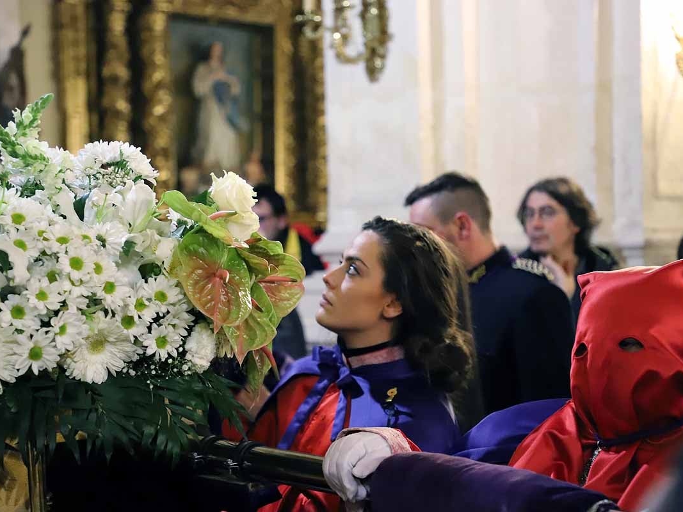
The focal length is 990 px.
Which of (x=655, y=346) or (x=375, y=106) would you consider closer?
(x=655, y=346)

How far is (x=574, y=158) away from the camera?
5.16 m

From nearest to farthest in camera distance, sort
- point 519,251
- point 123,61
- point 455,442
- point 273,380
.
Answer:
point 455,442
point 273,380
point 519,251
point 123,61

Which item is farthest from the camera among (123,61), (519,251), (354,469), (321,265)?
(123,61)

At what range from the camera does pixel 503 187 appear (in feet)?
17.6

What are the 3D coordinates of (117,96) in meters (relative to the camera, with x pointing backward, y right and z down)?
(-9.14, -2.08, -1.48)

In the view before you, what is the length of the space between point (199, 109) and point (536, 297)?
7.04m

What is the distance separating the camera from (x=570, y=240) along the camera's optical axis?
175 inches

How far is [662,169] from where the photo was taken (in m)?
4.89

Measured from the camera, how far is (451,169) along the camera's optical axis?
218 inches

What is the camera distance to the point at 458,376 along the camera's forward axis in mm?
2629

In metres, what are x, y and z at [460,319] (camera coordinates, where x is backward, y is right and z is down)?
(-2.91, 0.35, 0.19)

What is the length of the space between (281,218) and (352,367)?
3376 mm

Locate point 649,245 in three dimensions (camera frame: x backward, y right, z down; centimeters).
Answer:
(-481, 150, -5)

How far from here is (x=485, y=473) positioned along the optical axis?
4.35ft

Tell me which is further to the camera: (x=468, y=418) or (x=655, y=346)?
(x=468, y=418)

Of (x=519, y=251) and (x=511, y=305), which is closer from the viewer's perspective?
(x=511, y=305)

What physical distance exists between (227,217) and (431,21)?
13.7 feet

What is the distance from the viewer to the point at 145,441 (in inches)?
65.5

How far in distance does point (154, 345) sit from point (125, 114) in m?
7.88

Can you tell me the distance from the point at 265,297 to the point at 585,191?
3.54 meters

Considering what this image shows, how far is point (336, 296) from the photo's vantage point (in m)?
2.65

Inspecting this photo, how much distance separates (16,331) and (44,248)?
140 mm
